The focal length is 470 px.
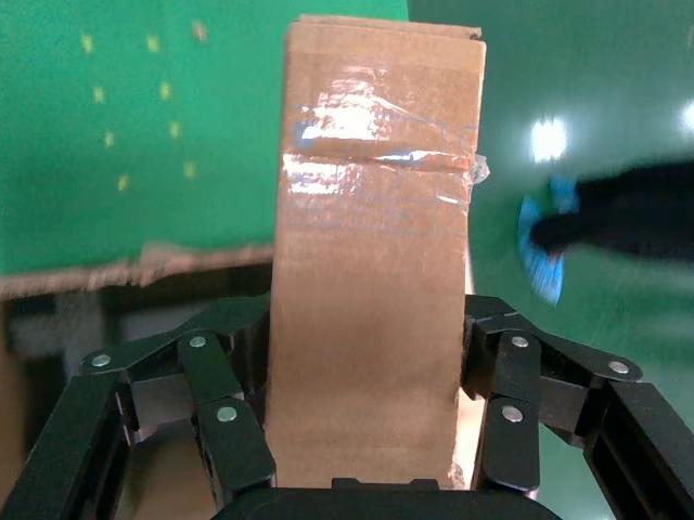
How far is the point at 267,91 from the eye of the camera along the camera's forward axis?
2.002 ft

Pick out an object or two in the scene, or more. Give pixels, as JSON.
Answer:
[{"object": "taped box", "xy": [372, 260]}]

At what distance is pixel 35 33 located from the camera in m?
0.538

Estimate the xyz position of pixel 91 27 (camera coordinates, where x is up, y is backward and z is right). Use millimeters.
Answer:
(277, -552, -304)

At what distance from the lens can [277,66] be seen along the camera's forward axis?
612 millimetres

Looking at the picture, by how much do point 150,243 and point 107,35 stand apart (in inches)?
9.97

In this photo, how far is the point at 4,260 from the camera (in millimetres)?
548

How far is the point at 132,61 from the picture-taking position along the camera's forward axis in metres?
0.565

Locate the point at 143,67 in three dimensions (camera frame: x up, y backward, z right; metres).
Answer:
(0.235, -0.569, -0.248)

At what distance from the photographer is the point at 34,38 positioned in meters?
0.538

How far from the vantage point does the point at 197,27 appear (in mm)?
581

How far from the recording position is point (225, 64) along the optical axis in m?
0.593
